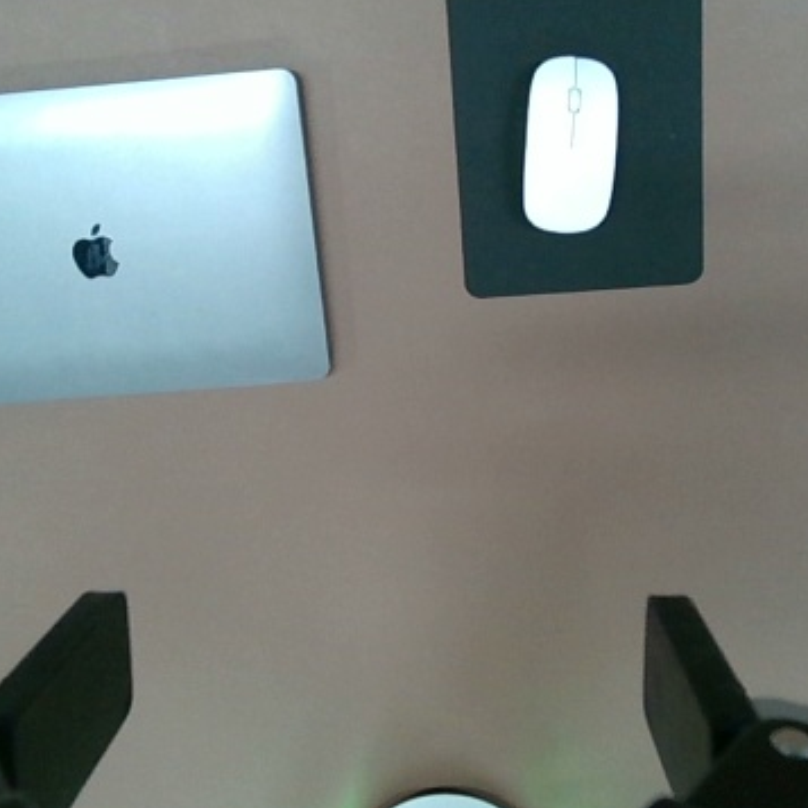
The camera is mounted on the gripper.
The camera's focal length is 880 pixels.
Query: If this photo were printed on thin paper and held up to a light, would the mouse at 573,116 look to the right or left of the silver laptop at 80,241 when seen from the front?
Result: right
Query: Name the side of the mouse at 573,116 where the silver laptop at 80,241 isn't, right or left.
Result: right
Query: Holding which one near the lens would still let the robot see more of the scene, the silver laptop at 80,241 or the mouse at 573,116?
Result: the mouse
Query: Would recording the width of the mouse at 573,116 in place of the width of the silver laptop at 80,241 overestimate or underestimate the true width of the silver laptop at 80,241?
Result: underestimate
